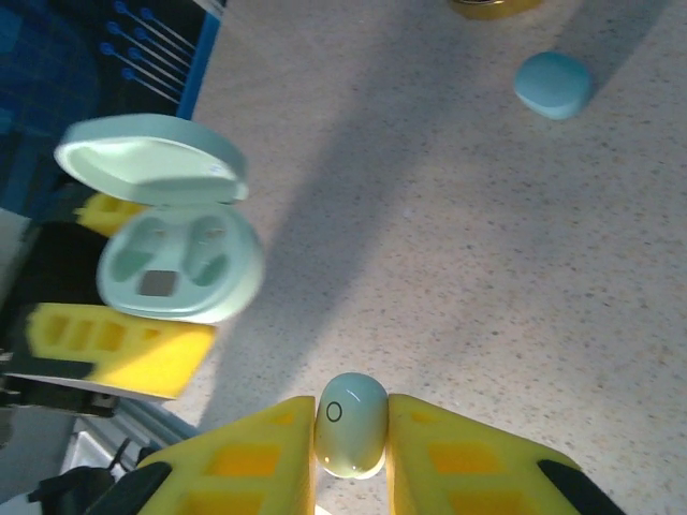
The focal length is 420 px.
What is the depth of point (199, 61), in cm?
75.9
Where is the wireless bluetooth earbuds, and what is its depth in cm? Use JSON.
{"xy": [351, 422], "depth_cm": 8.3}
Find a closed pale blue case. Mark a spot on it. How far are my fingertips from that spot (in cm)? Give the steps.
Where the fingertips would meet: pixel (351, 417), depth ~ 9.3 cm
Closed pale blue case: pixel (553, 85), depth ~ 31.7 cm
Ahead = object depth - fingertip depth = 31.7 - 9.3 = 22.4 cm
Right of the fingertips ~ 15.7 cm
Down from the fingertips ~ -16.9 cm
Distance = sqrt(ahead**2 + right**2 + down**2) = sqrt(22.4**2 + 15.7**2 + (-16.9)**2) = 32.2 cm
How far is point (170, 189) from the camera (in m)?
0.149
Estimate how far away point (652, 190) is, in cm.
28.4
